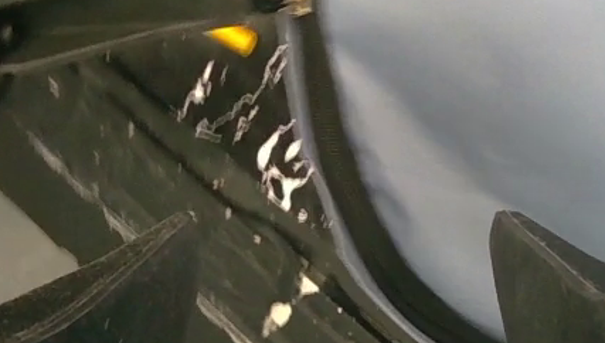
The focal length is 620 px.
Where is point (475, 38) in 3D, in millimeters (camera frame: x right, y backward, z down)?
(61, -209, -47)

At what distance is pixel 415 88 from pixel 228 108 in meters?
0.21

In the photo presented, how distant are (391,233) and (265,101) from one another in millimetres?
182

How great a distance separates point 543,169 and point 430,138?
43 millimetres

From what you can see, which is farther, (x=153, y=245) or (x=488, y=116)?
(x=488, y=116)

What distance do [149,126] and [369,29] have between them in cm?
25.2

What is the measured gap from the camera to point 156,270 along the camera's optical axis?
0.12 meters

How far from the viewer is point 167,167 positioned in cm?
44.1

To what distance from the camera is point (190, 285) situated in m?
0.14

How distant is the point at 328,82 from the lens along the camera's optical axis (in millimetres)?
242

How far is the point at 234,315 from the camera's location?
1.413 feet

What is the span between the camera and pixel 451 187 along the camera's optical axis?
0.23m

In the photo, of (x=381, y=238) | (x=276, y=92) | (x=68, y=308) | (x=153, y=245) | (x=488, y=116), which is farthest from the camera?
(x=276, y=92)

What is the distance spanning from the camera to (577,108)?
0.639ft

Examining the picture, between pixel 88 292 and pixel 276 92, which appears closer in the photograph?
pixel 88 292

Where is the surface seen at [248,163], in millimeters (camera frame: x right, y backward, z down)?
(-35, -412, -6)

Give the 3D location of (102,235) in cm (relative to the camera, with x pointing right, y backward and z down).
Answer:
(-14.5, -46.6, 4.7)

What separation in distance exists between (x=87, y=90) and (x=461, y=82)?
1.079ft

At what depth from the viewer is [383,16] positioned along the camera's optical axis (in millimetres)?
225

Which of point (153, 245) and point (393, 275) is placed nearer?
point (153, 245)

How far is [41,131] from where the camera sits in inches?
19.00

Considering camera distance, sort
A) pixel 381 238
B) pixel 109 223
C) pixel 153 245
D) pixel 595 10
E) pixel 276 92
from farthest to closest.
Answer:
pixel 109 223, pixel 276 92, pixel 381 238, pixel 595 10, pixel 153 245

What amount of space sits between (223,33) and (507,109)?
0.23 meters
